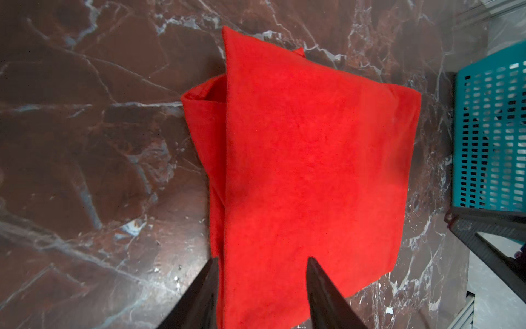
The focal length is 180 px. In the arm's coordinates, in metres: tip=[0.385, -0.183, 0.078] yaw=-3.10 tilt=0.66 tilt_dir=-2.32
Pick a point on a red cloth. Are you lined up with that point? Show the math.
Red cloth: pixel (302, 133)
Spot straight below the gripper: (232, 240)
Offset right in the picture ~ 0.060 m
Offset up in the picture ~ 0.074 m
Picture right, in the arm's axes = (cos(yaw), sin(yaw)) = (cos(-3.10), sin(-3.10)) = (-0.999, -0.042)
Picture up, in the arm's axes = (-sin(yaw), cos(yaw)) = (0.042, -0.999)
Move = offset right * picture right + offset up * picture up = 0.060 * (-0.999, -0.042) + 0.074 * (0.042, -0.999) = (-0.057, -0.076) m
Target = tip + move = (0.385, -0.183) + (-0.057, -0.076) = (0.328, -0.259) m
Distance to move = sqrt((-0.057)**2 + (-0.076)**2) = 0.095 m
Lined up (within 0.02 m)? 0.095 >= 0.02, so no
